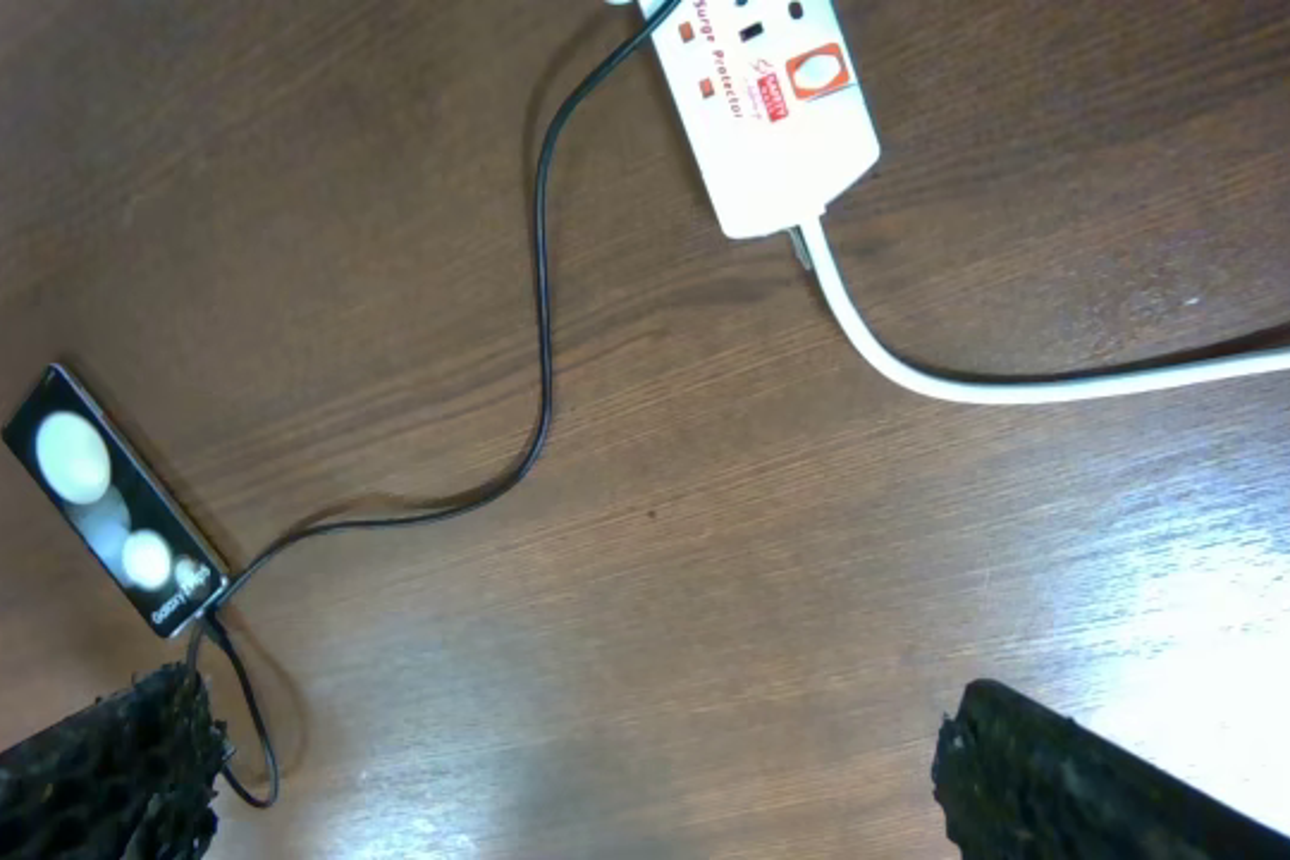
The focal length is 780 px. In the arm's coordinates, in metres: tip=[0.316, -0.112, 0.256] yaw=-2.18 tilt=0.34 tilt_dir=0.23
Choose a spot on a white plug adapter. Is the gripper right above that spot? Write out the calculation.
White plug adapter: at (751, 51)
Where the gripper would land: (745, 391)
Gap right in the picture ≈ 0.000 m
Gap up in the picture ≈ 0.135 m
Picture right, in the arm's axes = (cos(yaw), sin(yaw)) = (cos(-2.18), sin(-2.18)) = (-0.572, -0.820)
Picture up, in the arm's axes = (-sin(yaw), cos(yaw)) = (0.820, -0.572)
Move = gap right × picture right + gap up × picture up = 0.000 × (-0.572, -0.820) + 0.135 × (0.820, -0.572) = (0.111, -0.077) m
Goal = tip + move = (0.316, -0.112) + (0.111, -0.077) = (0.427, -0.189) m
Length of the move = √(0.111² + (-0.077)²) = 0.135 m
Lined up (within 0.02 m)? 0.135 ≥ 0.02, so no
